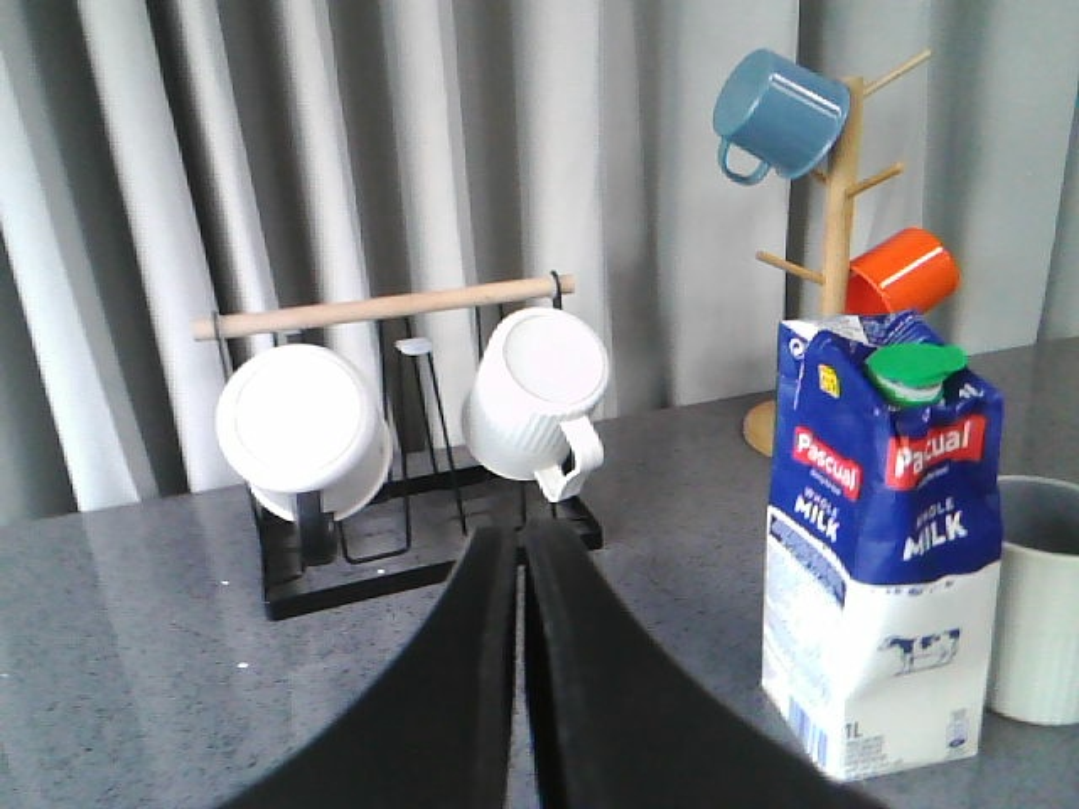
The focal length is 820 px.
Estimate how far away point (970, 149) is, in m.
0.80
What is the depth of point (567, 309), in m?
0.72
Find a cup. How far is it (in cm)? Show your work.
Position in the image: (545, 369)
Edge pixels: (475, 375), (587, 418)
Apparent size = √((587 - 475)² + (418 - 375)²) = 120 px
Real size ≈ 7.4 cm
Distance = focal length · real size / apparent size = 820 · 7.4 / 120 = 50.6 cm
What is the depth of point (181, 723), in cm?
43.3
